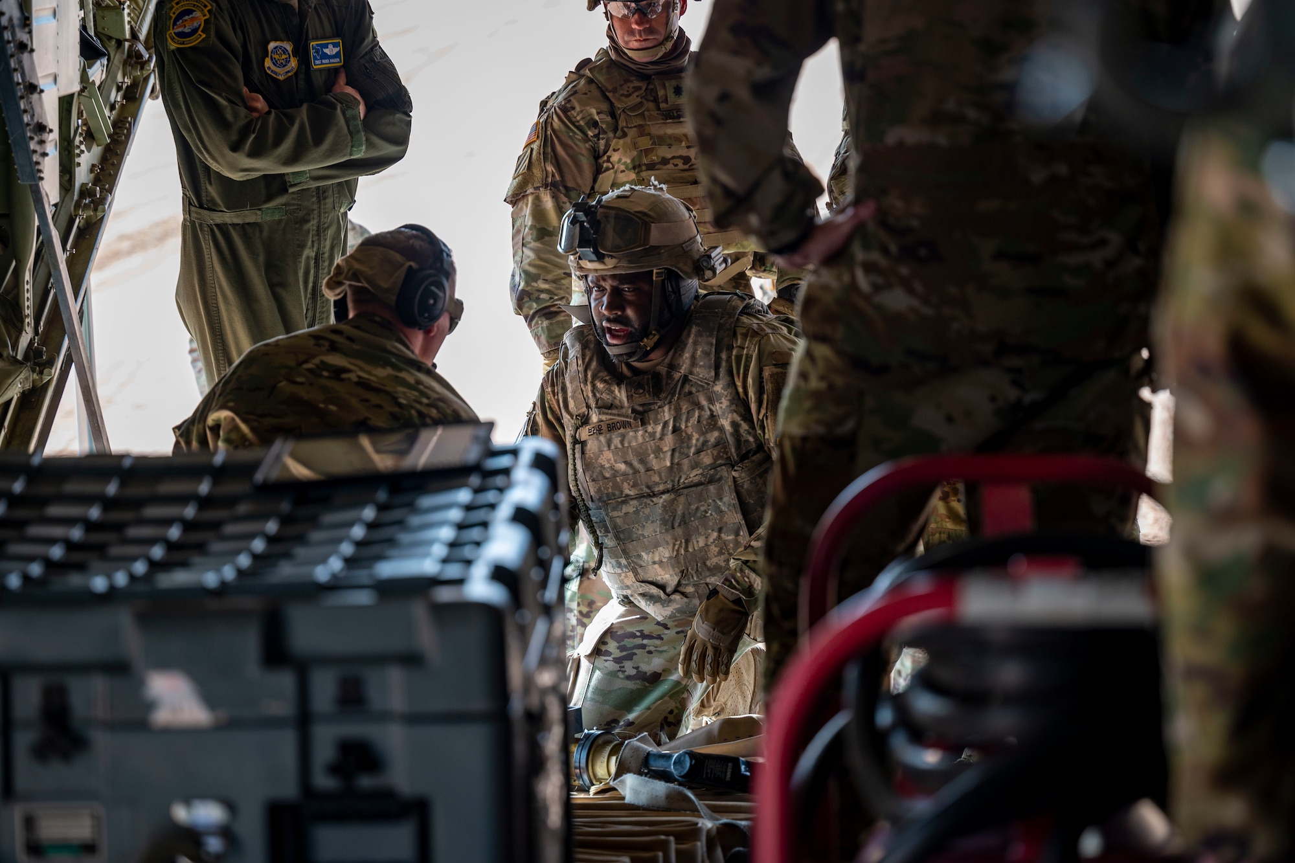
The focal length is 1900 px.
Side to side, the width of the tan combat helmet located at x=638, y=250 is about 0.26m.
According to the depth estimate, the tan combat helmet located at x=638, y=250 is 3.32m from the camera.
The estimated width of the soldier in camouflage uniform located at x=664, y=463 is 0.42m.
